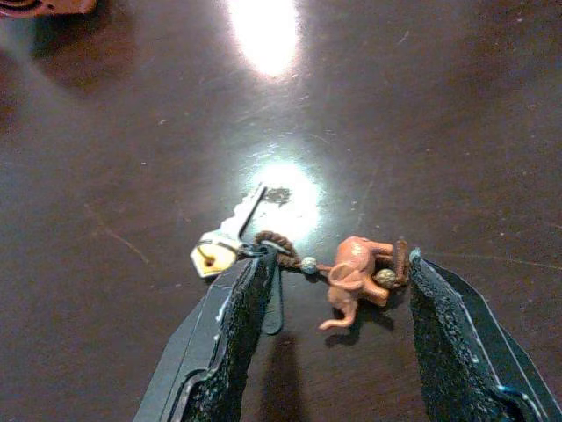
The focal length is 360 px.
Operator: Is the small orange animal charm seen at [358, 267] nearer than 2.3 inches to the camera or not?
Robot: No
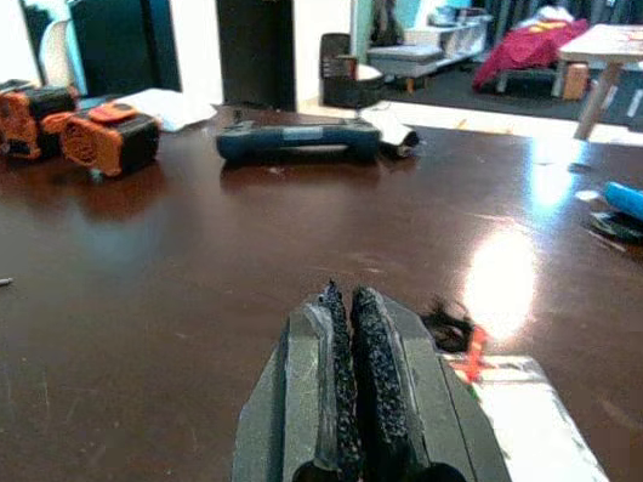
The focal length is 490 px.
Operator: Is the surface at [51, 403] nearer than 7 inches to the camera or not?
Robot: No
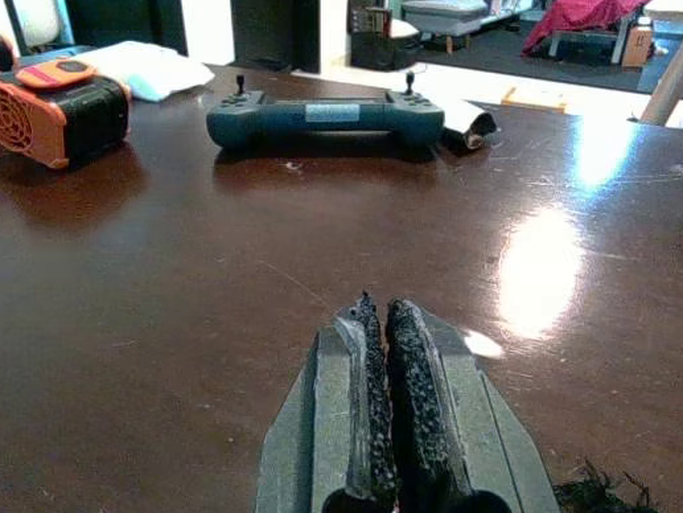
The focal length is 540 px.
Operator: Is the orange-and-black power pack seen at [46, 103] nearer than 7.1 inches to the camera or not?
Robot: No
